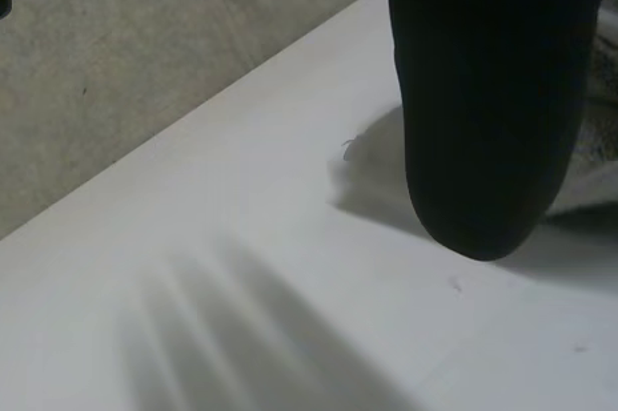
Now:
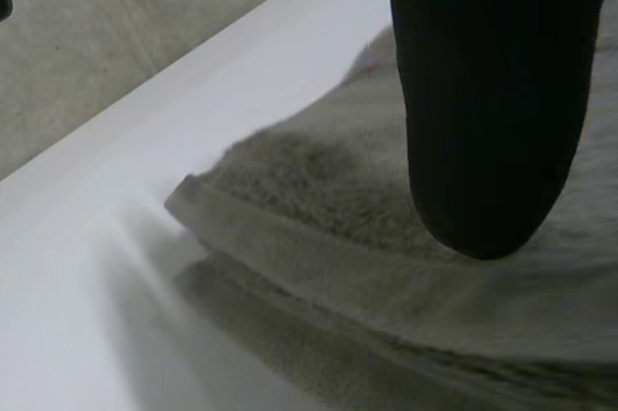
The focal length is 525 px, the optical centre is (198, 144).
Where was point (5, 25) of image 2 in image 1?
[131, 26]
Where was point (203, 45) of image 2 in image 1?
[294, 45]
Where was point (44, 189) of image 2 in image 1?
[178, 158]
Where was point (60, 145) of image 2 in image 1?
[176, 127]
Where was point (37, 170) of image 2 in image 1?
[162, 146]
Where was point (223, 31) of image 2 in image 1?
[311, 32]
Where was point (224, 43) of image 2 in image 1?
[316, 42]
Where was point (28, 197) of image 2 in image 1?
[163, 165]
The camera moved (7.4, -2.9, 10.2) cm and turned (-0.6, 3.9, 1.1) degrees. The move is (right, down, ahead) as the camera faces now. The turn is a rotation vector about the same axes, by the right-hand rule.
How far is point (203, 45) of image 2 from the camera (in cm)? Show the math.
In image 1: (294, 45)
Lens distortion: small
With the camera's turn undone = (294, 45) rotated by (0.6, -3.9, -1.1) degrees = (256, 39)
Shift in x = 256 - 203 = 53 px
Pixels from centre = 256 - 198 = 58 px
Depth = (focal length * move right - pixels from centre * move ahead) / shift = (525 * 7.4 - 58 * 10.2) / 53 = (3885 - 591.6) / 53 = 3293.4 / 53 = 62.1 cm
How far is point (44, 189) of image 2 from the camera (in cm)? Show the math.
In image 1: (178, 158)
Lens distortion: small
With the camera's turn undone = (178, 158) rotated by (0.6, -3.9, -1.1) degrees = (142, 153)
Shift in x = 142 - 44 = 98 px
Pixels from centre = 142 - 198 = -56 px
Depth = (focal length * move right - pixels from centre * move ahead) / shift = (525 * 7.4 - (-56) * 10.2) / 98 = (3885 - (-571.2)) / 98 = 4456.2 / 98 = 45.5 cm
